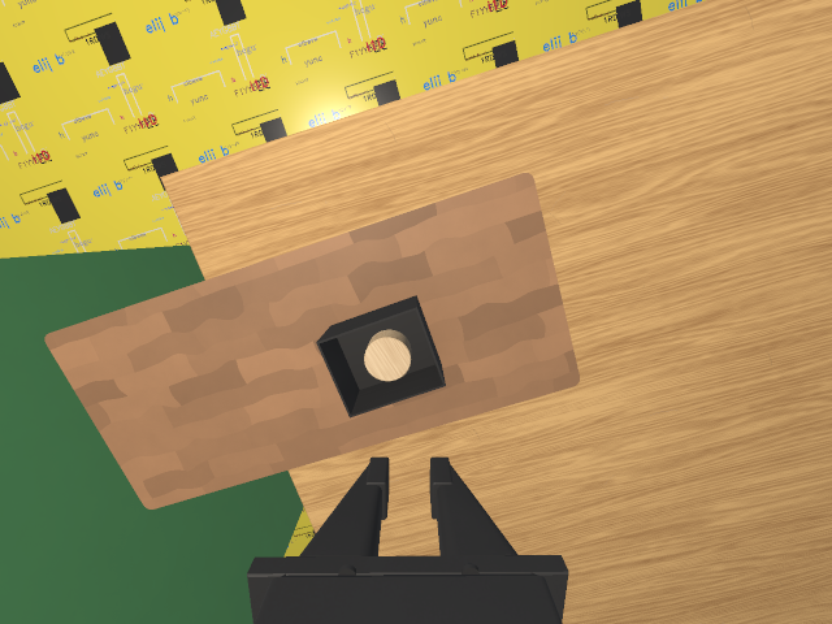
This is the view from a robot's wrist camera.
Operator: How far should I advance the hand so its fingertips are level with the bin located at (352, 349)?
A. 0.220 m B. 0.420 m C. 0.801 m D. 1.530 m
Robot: A
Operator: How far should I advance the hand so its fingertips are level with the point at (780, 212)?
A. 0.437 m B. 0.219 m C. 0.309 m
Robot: B
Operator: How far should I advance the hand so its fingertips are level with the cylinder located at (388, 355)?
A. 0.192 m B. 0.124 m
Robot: A
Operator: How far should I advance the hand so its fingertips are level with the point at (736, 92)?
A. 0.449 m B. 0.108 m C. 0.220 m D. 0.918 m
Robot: C
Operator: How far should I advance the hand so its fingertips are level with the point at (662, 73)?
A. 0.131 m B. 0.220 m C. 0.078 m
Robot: B
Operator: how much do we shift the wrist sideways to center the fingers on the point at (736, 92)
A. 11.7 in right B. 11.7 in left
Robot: A
